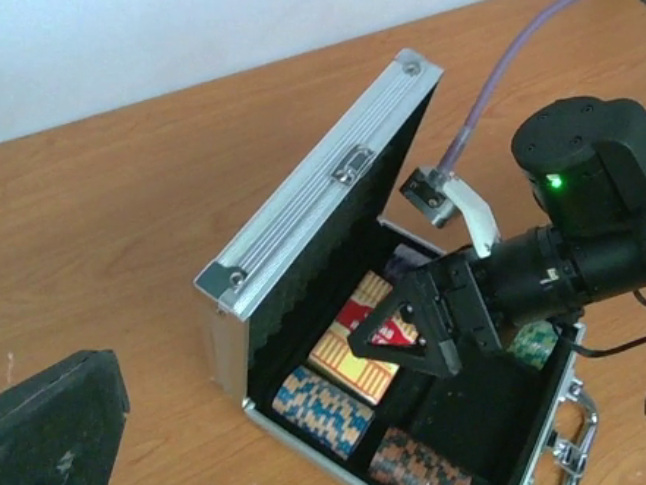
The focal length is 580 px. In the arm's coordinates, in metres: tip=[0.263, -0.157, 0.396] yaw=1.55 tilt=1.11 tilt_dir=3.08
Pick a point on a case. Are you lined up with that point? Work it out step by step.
Case: pixel (314, 210)
Going straight down, the gripper lands: below the image
Offset right in the image ~ -0.027 m
Offset up in the image ~ 0.139 m
Image right, in the arm's axes = (cos(yaw), sin(yaw)) = (cos(1.55), sin(1.55)) = (0.021, 1.000)
Image up, in the arm's axes = (-sin(yaw), cos(yaw)) = (-1.000, 0.021)
Move = offset right * image right + offset up * image up = -0.027 * (0.021, 1.000) + 0.139 * (-1.000, 0.021) = (-0.140, -0.024) m
Target = tip + move = (0.263, -0.157) + (-0.140, -0.024) = (0.123, -0.181) m
Length of the move = sqrt((-0.140)**2 + (-0.024)**2) = 0.142 m
Lined up (within 0.02 m)? 0.142 >= 0.02, so no
